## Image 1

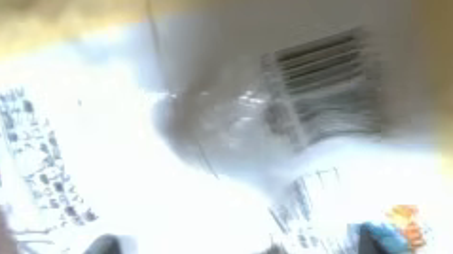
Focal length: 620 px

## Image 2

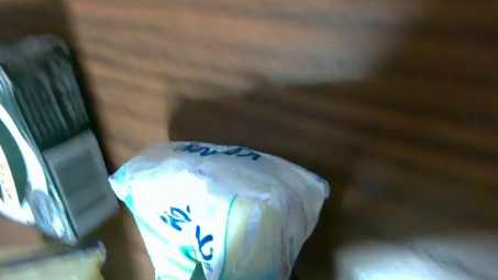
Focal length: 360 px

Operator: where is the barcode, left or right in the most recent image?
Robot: left
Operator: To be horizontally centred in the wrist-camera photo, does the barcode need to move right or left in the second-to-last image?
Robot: left
